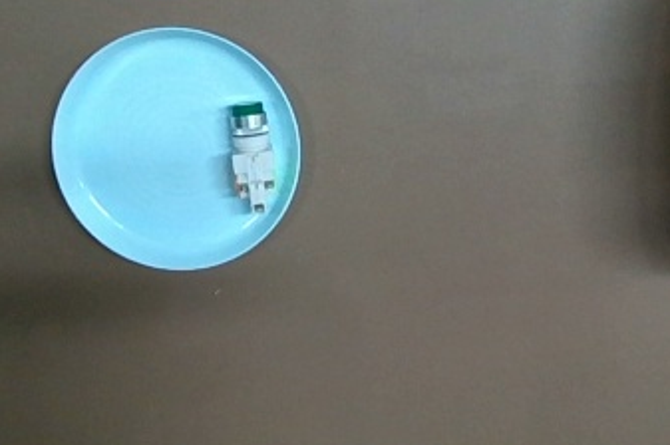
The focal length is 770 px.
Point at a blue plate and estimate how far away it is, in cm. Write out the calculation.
Pixel: (144, 110)
Opposite edges: (52, 148), (299, 148)
Size in the image = 299 - 52 = 247 px
Real size ~ 18.5 cm
Depth = focal length * real size / size in the image = 770 * 18.5 / 247 = 57.7 cm
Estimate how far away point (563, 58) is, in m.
0.58
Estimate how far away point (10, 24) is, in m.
0.56
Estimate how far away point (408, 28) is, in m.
0.57
